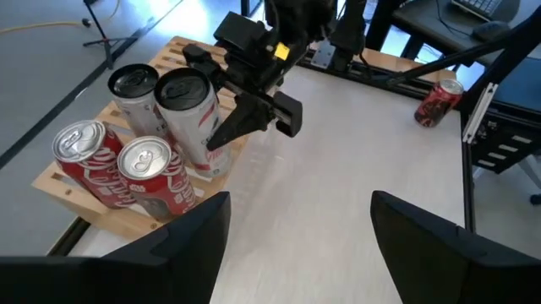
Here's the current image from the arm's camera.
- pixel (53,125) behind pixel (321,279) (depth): 1137mm
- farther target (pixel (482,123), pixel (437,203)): pixel (482,123)
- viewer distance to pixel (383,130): 703mm
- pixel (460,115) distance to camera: 750mm
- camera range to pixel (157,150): 288mm
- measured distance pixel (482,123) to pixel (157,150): 870mm
